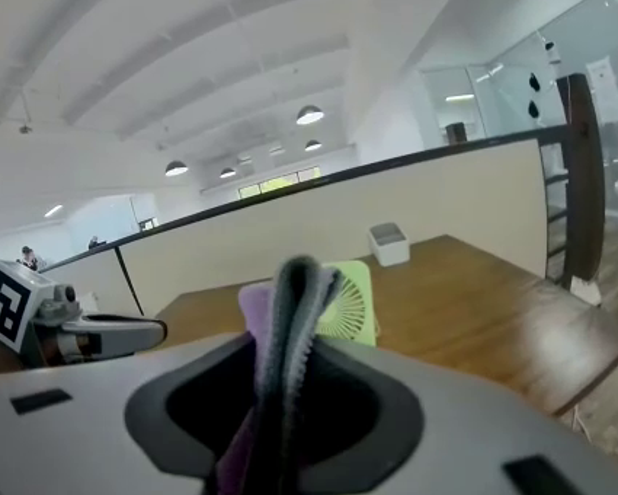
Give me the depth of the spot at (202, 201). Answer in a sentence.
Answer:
Its depth is about 5.88 m.
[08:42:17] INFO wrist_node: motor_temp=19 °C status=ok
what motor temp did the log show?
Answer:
the log showed a motor temp of 19 °C.
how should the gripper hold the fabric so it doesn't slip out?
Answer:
keep a firm, steady pinch on the folded part and move it slowly.
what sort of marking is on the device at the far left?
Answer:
it has a black and white square marker that looks like a fiducial tag.
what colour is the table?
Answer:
the table is brown.
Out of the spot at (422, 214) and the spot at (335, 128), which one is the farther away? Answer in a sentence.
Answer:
That would be the spot at (335, 128).
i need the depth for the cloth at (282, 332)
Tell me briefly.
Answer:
0.09 m.
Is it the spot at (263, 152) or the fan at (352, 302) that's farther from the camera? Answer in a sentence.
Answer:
It's the spot at (263, 152).
